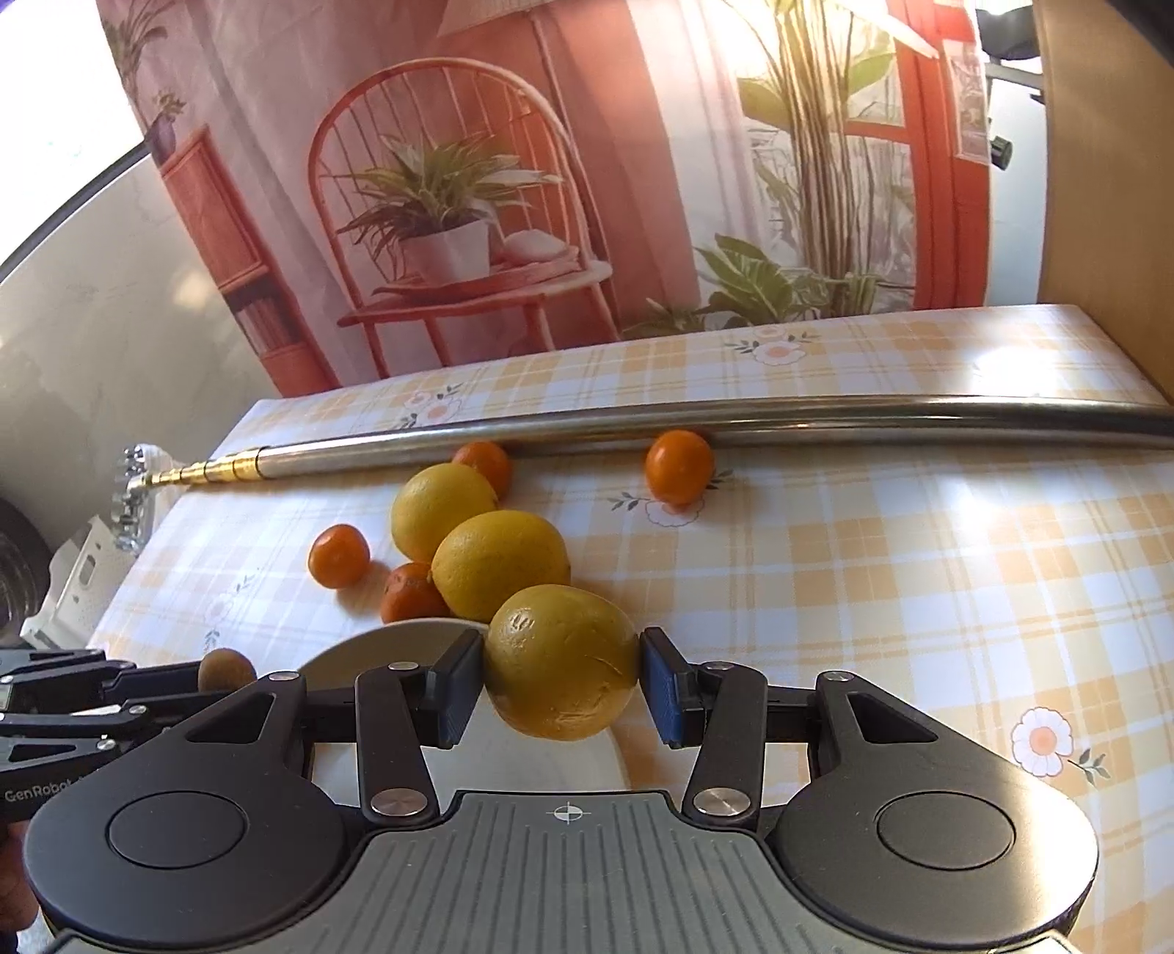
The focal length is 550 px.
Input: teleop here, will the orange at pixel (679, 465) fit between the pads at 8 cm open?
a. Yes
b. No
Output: a.
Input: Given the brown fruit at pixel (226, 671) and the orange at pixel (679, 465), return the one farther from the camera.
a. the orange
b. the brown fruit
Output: a.
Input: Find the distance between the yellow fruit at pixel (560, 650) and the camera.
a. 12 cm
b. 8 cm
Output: a.
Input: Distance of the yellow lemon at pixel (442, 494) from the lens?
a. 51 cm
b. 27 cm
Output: b.
